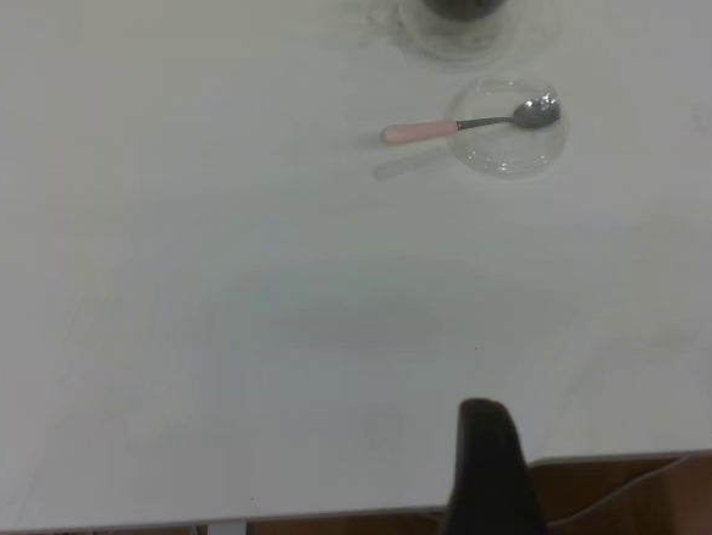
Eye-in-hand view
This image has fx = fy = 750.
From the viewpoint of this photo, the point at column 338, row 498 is 451 millimeters away.
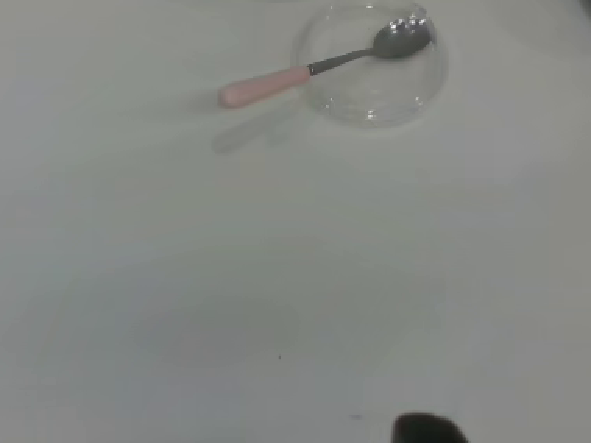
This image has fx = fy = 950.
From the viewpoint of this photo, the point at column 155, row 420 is 471 millimeters away.
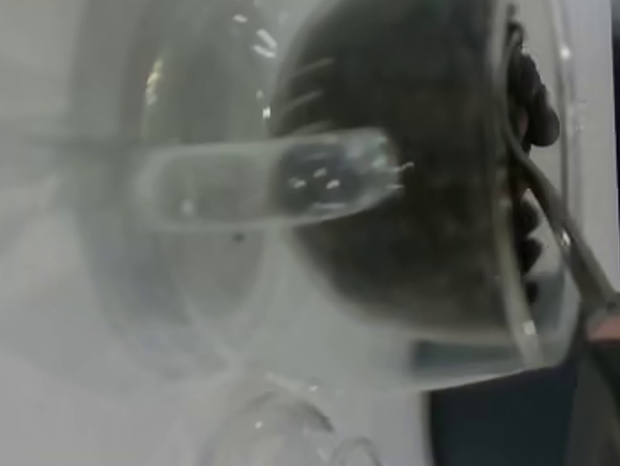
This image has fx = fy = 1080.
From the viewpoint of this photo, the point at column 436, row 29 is 194 millimeters away.
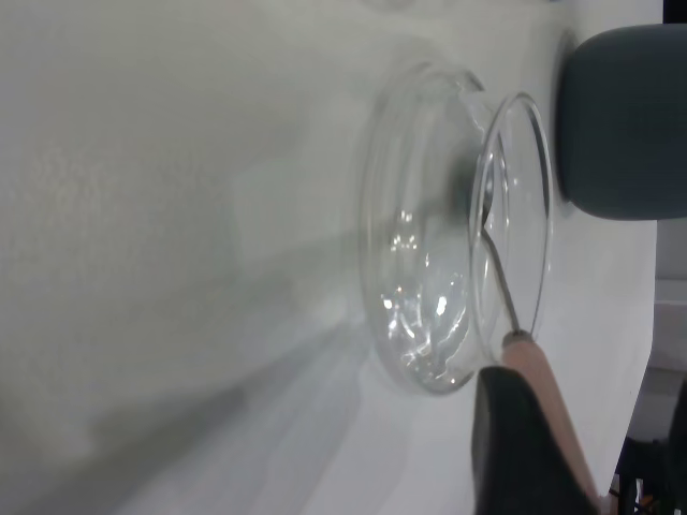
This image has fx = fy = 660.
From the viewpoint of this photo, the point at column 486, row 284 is 243 millimeters away.
